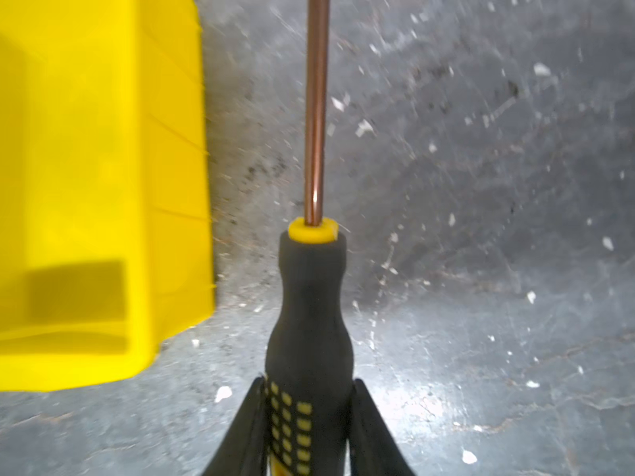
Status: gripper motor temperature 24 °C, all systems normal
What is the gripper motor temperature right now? The gripper motor temperature is 24 °C.
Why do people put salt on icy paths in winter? To help melt the ice
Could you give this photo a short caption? Screwdriver beside a yellow bin
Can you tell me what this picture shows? A screwdriver with a black and yellow handle is held in a dark gripper above a speckled grey surface, with a yellow bin on the left.
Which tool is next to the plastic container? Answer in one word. Screwdriver
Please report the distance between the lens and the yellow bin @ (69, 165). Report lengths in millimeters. The camera is 209 millimetres from the yellow bin @ (69, 165).
